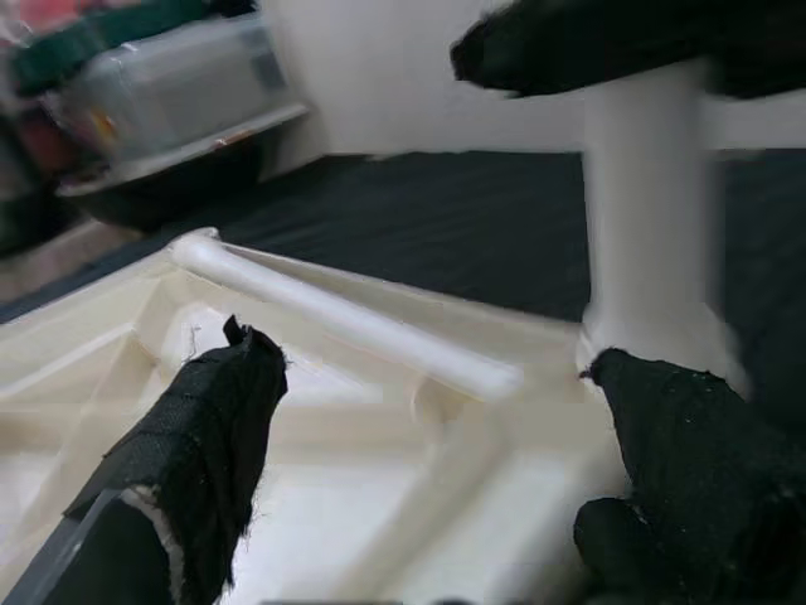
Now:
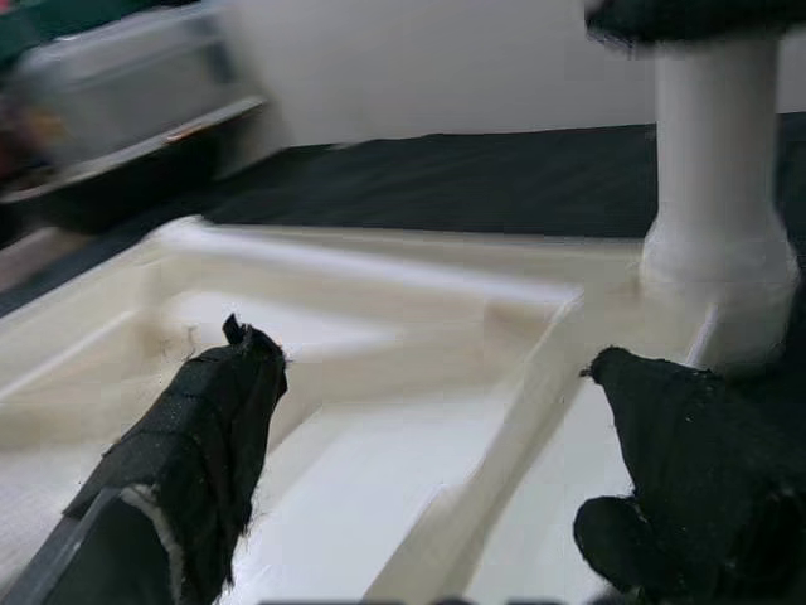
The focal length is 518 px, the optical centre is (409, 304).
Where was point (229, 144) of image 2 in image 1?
[272, 149]
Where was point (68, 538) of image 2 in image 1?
on the gripper
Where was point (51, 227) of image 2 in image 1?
[98, 221]
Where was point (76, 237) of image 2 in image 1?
[124, 232]
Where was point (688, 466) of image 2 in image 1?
on the gripper
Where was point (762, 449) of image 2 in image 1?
on the gripper
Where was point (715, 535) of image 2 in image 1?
on the gripper
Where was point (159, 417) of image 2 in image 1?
on the gripper
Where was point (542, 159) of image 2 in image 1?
[567, 185]
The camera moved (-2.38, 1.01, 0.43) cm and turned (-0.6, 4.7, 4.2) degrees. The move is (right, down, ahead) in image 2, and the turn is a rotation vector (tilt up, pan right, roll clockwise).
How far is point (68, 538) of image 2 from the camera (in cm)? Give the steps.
In image 1: it moves with the camera, so can't triangulate
Depth by eye ≈ 5.3 cm
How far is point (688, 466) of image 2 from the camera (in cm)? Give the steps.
In image 1: it moves with the camera, so can't triangulate
Depth by eye ≈ 7.2 cm
